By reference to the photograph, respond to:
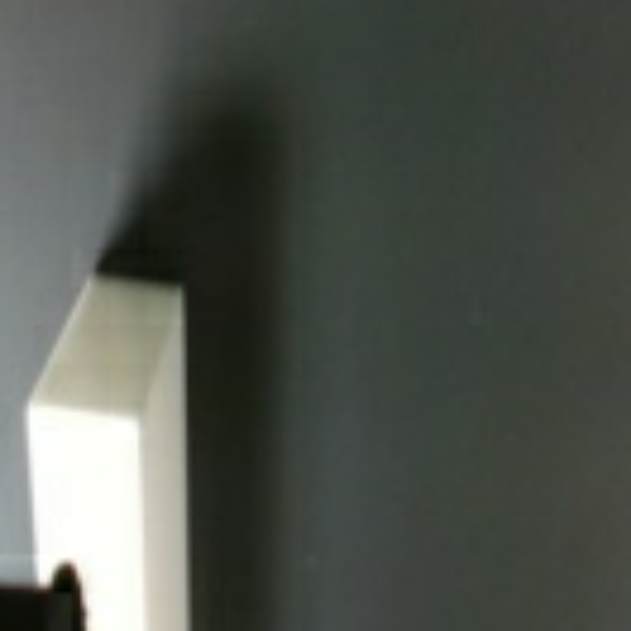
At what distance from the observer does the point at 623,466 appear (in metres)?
0.17

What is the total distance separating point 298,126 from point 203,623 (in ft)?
0.25

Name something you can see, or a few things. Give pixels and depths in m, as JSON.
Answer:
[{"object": "white leg", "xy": [117, 504], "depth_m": 0.145}]

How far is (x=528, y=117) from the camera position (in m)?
0.15

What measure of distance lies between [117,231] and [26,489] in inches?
1.82

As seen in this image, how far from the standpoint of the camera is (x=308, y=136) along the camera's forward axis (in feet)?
0.51

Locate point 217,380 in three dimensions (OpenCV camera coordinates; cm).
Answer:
(-2.2, 0.8, 17.1)

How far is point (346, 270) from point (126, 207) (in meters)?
0.05

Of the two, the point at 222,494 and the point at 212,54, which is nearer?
the point at 212,54

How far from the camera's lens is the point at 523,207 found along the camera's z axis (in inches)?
6.05

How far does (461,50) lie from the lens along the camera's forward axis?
14.7cm

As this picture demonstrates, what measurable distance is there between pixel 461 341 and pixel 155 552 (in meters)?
0.07

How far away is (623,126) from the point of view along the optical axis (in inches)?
5.79

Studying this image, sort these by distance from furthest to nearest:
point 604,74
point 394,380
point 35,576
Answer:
point 35,576 > point 394,380 > point 604,74

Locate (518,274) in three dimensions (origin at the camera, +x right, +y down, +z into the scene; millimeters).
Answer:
(43, -5, 158)

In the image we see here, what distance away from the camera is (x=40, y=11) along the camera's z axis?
0.15 metres

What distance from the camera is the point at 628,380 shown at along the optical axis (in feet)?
0.53

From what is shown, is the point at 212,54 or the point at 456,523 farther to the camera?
the point at 456,523
